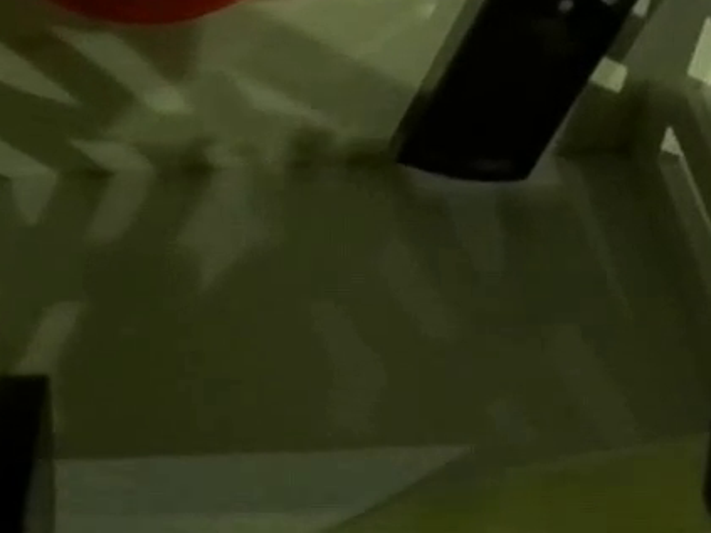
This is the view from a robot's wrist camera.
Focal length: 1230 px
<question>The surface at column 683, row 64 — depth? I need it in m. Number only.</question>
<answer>0.535</answer>
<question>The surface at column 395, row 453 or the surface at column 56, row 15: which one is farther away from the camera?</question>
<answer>surface at column 56, row 15</answer>
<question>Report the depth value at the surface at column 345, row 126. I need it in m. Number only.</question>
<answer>0.568</answer>
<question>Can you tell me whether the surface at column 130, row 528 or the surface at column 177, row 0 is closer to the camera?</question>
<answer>surface at column 130, row 528</answer>
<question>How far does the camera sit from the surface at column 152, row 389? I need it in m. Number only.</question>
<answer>0.495</answer>
